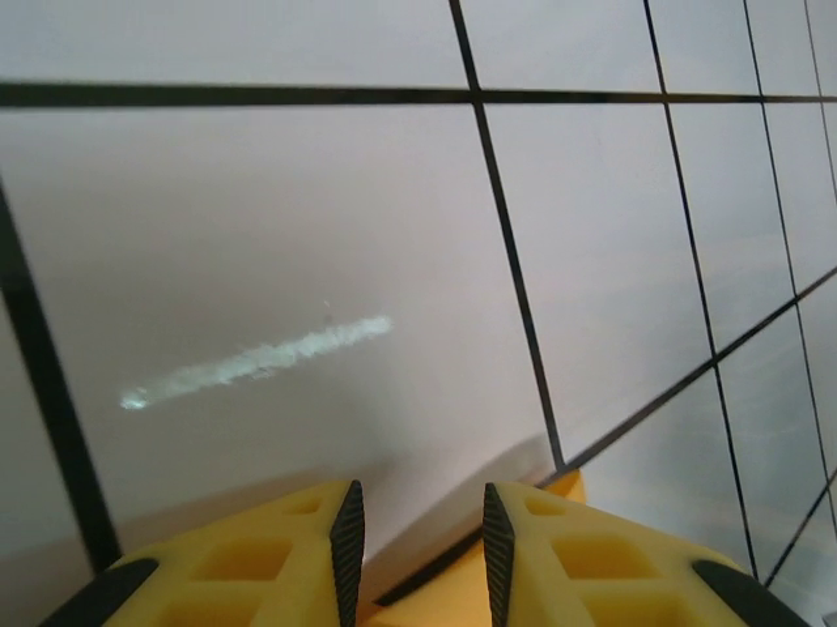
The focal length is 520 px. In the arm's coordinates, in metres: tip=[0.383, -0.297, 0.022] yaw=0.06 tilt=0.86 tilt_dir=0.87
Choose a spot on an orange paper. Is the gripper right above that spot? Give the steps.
Orange paper: at (572, 487)
Where the gripper would land: (384, 493)
Offset right in the picture ≈ 0.052 m
Offset up in the picture ≈ -0.005 m
Picture right, in the arm's axes = (cos(yaw), sin(yaw)) = (cos(0.06), sin(0.06)) = (0.998, 0.060)
Picture up, in the arm's axes = (-sin(yaw), cos(yaw)) = (-0.060, 0.998)
Move = offset right × picture right + offset up × picture up = 0.052 × (0.998, 0.060) + (-0.005) × (-0.060, 0.998) = (0.052, -0.002) m
Target = tip + move = (0.383, -0.297) + (0.052, -0.002) = (0.435, -0.299) m
Distance to move = √(0.052² + (-0.002)²) = 0.052 m
Lined up (within 0.02 m)? 0.052 ≥ 0.02, so no
